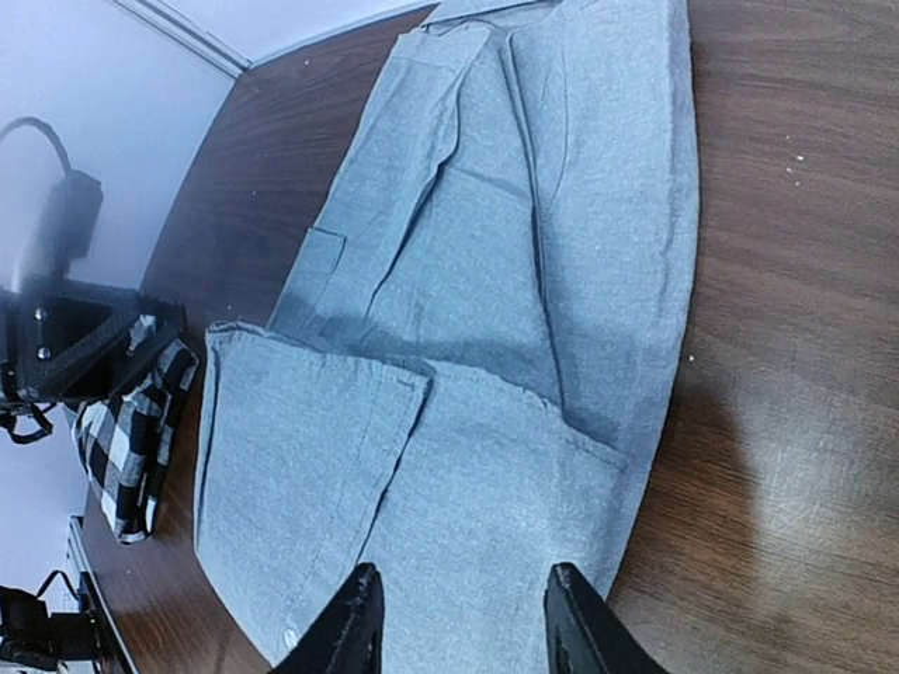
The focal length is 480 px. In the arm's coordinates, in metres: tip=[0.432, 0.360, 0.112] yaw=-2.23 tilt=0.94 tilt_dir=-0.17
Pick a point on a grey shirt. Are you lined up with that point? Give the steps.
Grey shirt: at (533, 281)
Going straight down, the gripper lands at: (595, 550)
Gap right in the picture ≈ -0.010 m
Gap up in the picture ≈ 0.106 m
Picture right, in the arm's axes = (cos(yaw), sin(yaw)) = (cos(-2.23), sin(-2.23)) = (-0.612, -0.790)
Picture up, in the arm's axes = (-sin(yaw), cos(yaw)) = (0.790, -0.612)
Move = gap right × picture right + gap up × picture up = -0.010 × (-0.612, -0.790) + 0.106 × (0.790, -0.612) = (0.090, -0.057) m
Target = tip + move = (0.432, 0.360) + (0.090, -0.057) = (0.522, 0.303) m
Length of the move = √(0.090² + (-0.057)²) = 0.107 m
Lined up (within 0.02 m)? 0.107 ≥ 0.02, so no
